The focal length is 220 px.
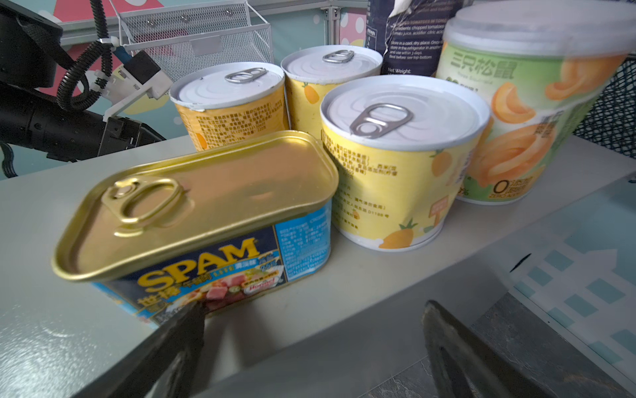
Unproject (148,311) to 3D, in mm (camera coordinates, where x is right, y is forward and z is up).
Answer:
(-64, 87, -44)

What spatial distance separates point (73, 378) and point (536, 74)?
225 mm

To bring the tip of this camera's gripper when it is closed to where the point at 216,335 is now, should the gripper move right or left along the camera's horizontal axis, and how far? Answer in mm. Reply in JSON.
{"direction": "left", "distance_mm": 41}

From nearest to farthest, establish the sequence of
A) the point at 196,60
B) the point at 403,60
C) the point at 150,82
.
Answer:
1. the point at 403,60
2. the point at 150,82
3. the point at 196,60

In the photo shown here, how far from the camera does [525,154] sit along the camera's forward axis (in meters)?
0.12

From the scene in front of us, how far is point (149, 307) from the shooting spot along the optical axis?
86 mm

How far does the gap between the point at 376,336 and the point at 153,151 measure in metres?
0.24

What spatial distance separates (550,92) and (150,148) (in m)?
0.28

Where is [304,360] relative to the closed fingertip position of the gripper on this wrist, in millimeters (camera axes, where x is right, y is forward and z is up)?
(-3, 18, -30)

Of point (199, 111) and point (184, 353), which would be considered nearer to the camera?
point (184, 353)

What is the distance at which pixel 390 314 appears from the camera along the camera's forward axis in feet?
0.41

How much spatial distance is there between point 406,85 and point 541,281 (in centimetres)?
52.4

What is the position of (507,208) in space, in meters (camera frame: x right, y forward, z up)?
(0.119, 0.136, -0.011)

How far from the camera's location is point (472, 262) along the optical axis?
0.418 ft

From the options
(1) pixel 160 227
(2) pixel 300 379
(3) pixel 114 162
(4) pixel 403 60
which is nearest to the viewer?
(1) pixel 160 227

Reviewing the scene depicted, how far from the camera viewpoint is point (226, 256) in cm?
8.5

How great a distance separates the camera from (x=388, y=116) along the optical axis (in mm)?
104

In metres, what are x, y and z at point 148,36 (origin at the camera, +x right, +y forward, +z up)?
(-0.333, 0.451, 0.292)

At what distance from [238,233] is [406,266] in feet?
0.28

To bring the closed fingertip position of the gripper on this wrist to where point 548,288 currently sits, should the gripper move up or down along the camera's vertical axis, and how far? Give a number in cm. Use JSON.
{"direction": "down", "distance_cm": 12.1}

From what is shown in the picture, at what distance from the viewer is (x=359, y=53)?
17.9 cm

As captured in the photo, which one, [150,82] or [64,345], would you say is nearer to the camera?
[64,345]

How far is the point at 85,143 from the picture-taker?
25.3 cm

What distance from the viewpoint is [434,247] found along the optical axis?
0.12 metres

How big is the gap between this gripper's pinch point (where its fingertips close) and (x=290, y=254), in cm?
2.6

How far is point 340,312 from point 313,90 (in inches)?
4.84

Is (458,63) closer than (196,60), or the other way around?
(458,63)
